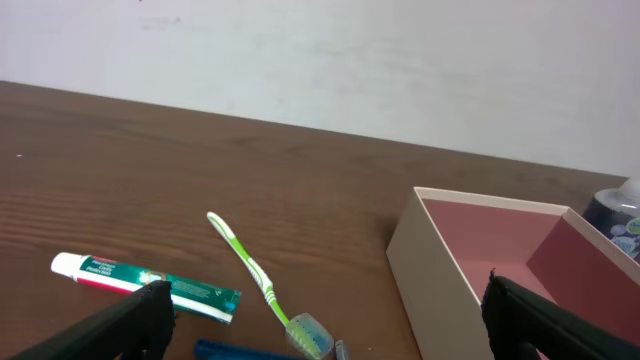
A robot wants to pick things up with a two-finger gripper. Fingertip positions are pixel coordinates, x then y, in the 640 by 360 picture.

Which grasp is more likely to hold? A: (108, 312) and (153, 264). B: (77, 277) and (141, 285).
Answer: A

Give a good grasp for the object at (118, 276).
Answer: [[87, 307], [128, 259]]

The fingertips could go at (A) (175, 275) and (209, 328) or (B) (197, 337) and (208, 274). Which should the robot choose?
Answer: B

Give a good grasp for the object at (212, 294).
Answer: [[194, 330], [211, 281]]

